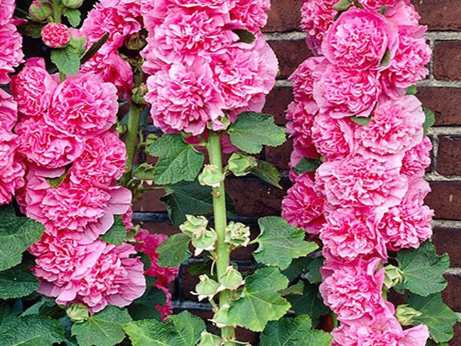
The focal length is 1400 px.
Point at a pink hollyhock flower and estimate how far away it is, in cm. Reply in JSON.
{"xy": [362, 181], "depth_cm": 158.3}
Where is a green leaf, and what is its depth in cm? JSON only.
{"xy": [14, 341], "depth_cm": 159.4}
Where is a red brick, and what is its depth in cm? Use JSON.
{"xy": [283, 13], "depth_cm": 197.2}
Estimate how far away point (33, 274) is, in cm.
163.3
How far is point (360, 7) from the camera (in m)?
1.60
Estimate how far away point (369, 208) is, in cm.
160.0
